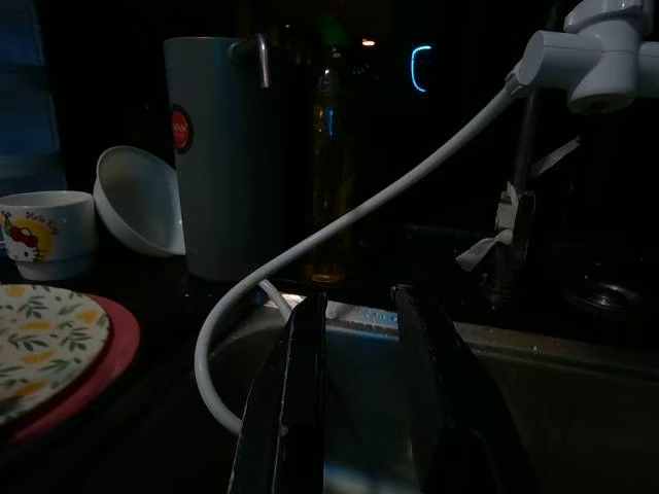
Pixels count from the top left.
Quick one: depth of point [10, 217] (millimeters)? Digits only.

396

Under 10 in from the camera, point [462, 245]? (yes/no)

No

